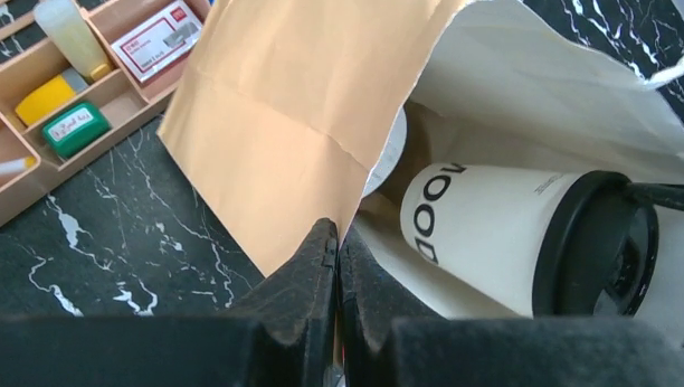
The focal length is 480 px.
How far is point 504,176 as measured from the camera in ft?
0.833

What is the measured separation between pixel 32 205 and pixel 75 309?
89 mm

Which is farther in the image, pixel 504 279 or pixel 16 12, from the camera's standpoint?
pixel 16 12

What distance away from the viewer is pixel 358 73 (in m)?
0.152

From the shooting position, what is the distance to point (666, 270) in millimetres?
248

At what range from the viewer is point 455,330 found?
0.110ft

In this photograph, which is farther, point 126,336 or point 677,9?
point 677,9

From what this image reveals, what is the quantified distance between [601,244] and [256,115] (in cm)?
15.8

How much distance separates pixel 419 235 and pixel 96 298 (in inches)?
10.76

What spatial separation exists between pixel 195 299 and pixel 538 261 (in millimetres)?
298

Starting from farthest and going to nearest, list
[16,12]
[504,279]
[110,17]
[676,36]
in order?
[676,36], [16,12], [110,17], [504,279]

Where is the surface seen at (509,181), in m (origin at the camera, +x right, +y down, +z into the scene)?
(0.086, -0.006, 0.248)

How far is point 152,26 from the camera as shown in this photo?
376 mm

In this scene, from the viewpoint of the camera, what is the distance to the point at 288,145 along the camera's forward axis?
17.5 cm

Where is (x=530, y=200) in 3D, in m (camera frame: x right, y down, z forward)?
(0.090, 0.003, 0.231)

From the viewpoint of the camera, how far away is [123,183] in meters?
0.403

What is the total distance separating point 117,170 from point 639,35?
617 millimetres

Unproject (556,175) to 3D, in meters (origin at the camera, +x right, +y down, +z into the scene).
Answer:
(0.105, -0.009, 0.235)

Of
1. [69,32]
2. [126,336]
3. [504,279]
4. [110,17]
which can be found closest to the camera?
[126,336]

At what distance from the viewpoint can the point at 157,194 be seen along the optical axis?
0.411m

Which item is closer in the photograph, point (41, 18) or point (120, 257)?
point (41, 18)

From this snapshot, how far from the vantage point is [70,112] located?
334 mm

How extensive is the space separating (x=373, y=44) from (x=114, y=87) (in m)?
0.293
